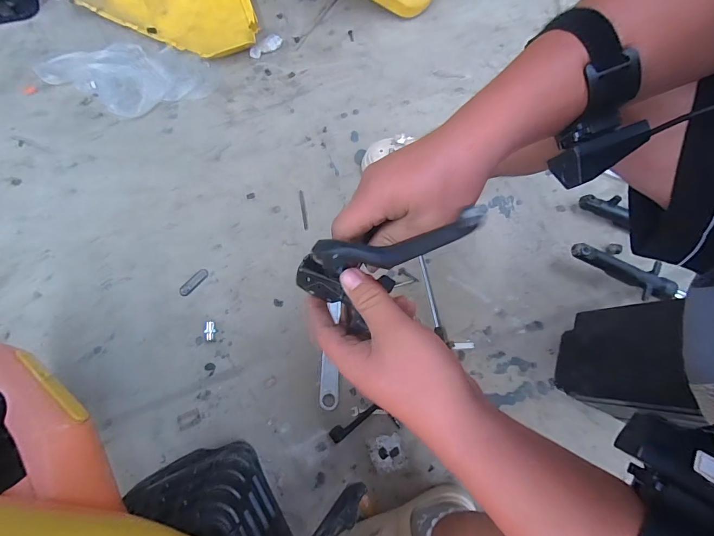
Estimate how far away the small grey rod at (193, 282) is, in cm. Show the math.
Opposite edges: (180, 295), (207, 269)
Real size ≈ 7.9 cm
Size in the image = sqrt((207 - 180)^2 + (295 - 269)^2) = 37 px
Focal length ≈ 370 px
Distance from the camera = focal length * real size / size in the image = 370 * 7.9 / 37 = 79.0 cm
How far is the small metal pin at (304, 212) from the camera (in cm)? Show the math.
Opposite edges: (300, 190), (306, 230)
Real size ≈ 9.0 cm
Size in the image = sqrt((306 - 300)^2 + (230 - 190)^2) = 40 px
Distance from the camera = focal length * real size / size in the image = 370 * 9.0 / 40 = 83.2 cm
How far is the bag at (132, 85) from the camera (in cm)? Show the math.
Opposite edges: (36, 73), (206, 73)
Real size ≈ 41.4 cm
Size in the image = 206 - 36 = 170 px
Distance from the camera = focal length * real size / size in the image = 370 * 41.4 / 170 = 90.1 cm
